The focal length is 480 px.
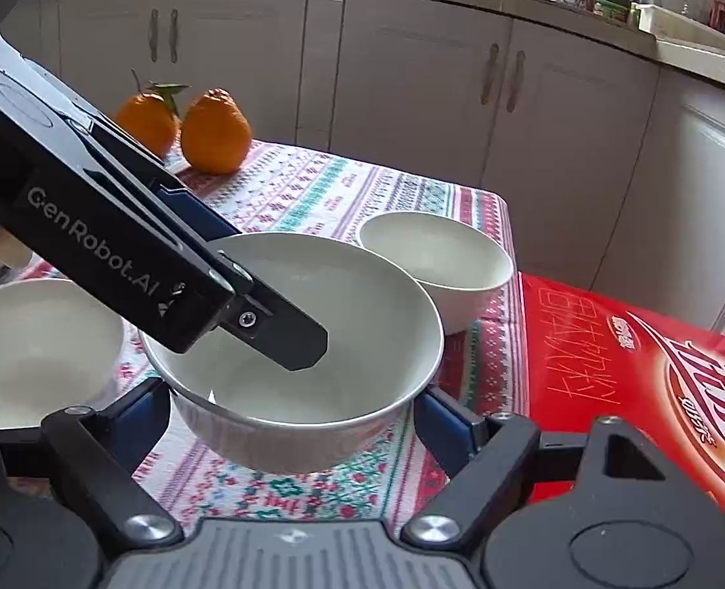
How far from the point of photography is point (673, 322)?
42.7 centimetres

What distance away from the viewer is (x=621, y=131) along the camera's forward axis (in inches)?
39.06

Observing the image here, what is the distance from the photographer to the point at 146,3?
985 mm

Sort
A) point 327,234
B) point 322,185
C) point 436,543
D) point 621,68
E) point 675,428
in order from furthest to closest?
point 621,68 > point 322,185 > point 327,234 > point 675,428 > point 436,543

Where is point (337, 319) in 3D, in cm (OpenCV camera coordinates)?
(-1.0, 1.0, 19.1)

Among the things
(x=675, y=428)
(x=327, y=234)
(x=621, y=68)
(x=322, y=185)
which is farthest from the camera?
(x=621, y=68)

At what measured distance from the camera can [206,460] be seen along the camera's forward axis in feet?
0.728

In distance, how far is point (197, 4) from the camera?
98.3 cm

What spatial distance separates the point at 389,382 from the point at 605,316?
12.77 inches

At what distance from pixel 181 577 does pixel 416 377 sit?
114mm

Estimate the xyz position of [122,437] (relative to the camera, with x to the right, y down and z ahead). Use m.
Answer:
(-0.054, 0.034, 0.099)

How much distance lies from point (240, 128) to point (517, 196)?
0.829 m

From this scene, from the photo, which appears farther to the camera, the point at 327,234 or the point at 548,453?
the point at 327,234

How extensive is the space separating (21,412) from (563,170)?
1153 millimetres

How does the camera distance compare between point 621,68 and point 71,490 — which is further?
point 621,68

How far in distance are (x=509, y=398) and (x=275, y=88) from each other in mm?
1017

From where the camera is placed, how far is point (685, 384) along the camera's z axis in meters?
0.345

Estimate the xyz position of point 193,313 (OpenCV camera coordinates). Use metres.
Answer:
(-0.035, 0.004, 0.097)

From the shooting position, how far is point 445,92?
1033 mm

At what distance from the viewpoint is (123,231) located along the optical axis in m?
0.083

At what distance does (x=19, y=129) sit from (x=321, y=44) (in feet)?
3.573

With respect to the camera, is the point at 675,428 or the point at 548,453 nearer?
the point at 548,453

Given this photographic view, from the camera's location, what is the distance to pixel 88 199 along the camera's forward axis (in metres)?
0.078
